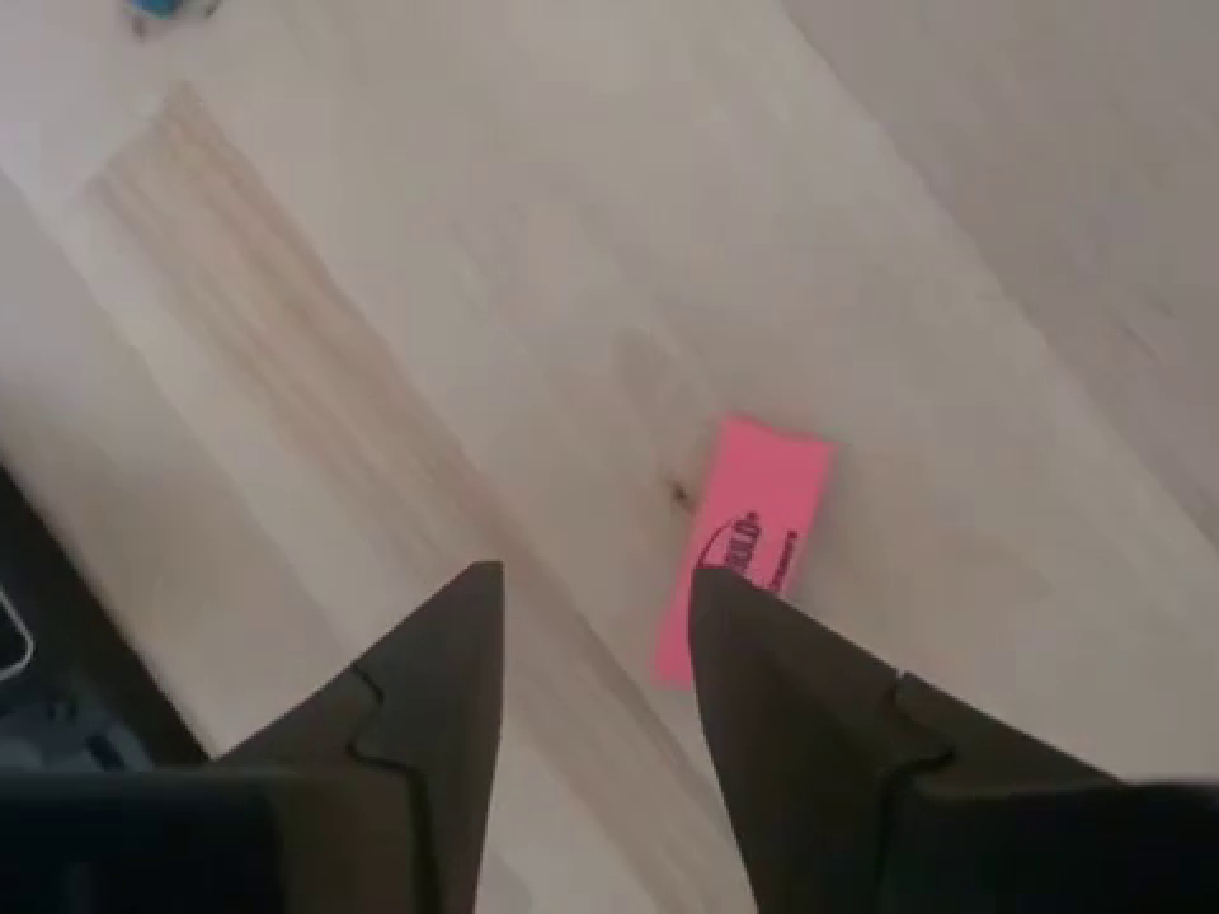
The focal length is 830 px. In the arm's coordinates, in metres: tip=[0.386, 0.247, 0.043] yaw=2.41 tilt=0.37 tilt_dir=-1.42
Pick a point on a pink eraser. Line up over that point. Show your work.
Pink eraser: at (747, 539)
Going straight down, the gripper lands at: (653, 525)
Error right in the image ≈ 0.017 m
Error up in the image ≈ -0.001 m
Image right, in the arm's axes = (cos(yaw), sin(yaw)) = (cos(2.41), sin(2.41)) = (-0.744, 0.668)
Image up, in the arm's axes = (-sin(yaw), cos(yaw)) = (-0.668, -0.744)
Move = error right × image right + error up × image up = 0.017 × (-0.744, 0.668) + (-0.001) × (-0.668, -0.744) = (-0.012, 0.012) m
Target = tip + move = (0.386, 0.247) + (-0.012, 0.012) = (0.374, 0.259) m
Distance to move = √((-0.012)² + 0.012²) = 0.017 m
Lined up before the move (within 0.02 m)? 0.017 < 0.02, so yes
